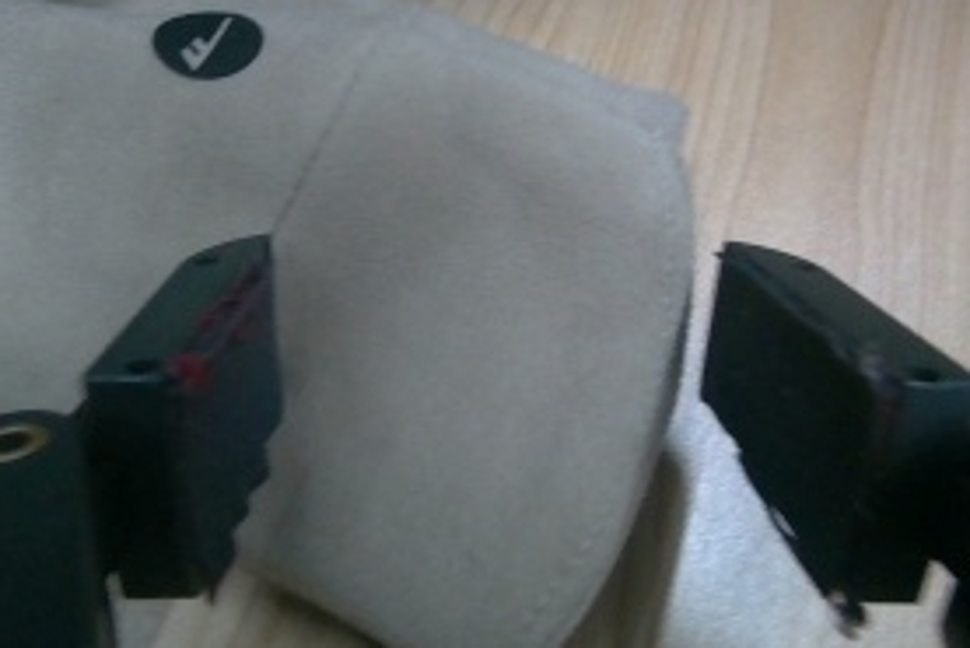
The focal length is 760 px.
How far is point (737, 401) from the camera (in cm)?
8.7
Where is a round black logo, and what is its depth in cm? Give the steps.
Location: (208, 43)
Opposite edges: (155, 45), (260, 45)
Span in the image = 260 - 155 = 105 px
True span: about 1.3 cm
Depth = focal length * true span / span in the image = 760 * 1.3 / 105 = 9.4 cm
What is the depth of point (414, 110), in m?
0.094
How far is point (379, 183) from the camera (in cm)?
9.2
